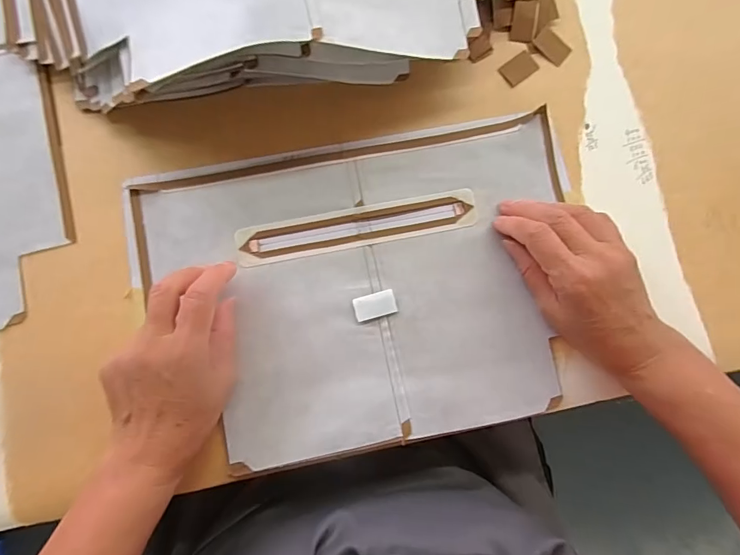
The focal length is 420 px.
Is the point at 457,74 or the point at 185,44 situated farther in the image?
the point at 457,74

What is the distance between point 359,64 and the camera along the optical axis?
1.092 feet

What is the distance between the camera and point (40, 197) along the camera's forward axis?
33.6 cm

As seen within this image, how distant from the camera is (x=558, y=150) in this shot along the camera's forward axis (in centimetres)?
36.8

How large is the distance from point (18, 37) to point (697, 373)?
582 millimetres

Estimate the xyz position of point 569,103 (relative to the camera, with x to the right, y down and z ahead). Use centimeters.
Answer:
(17.4, -15.3, 37.7)

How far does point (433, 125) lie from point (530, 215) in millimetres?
117

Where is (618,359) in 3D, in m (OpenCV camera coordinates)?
(0.180, 0.060, 0.313)

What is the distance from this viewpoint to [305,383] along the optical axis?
0.329 m

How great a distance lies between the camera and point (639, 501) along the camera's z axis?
21.32 inches

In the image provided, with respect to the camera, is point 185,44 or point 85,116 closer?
point 185,44

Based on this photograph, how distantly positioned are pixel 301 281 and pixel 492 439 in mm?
264

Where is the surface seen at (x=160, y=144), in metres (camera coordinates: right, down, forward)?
(-0.180, -0.113, 0.358)

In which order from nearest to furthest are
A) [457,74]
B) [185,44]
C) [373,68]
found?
[185,44] < [373,68] < [457,74]

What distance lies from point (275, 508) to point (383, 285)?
217 millimetres

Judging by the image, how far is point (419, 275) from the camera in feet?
1.145

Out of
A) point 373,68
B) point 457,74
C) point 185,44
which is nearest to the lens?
point 185,44

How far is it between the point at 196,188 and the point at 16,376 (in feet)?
0.647

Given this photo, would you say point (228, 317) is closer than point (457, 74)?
Yes

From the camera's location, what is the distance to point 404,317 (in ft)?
1.123

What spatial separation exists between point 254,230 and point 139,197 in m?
0.096

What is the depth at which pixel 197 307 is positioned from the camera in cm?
28.3

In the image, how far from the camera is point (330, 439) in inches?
12.57
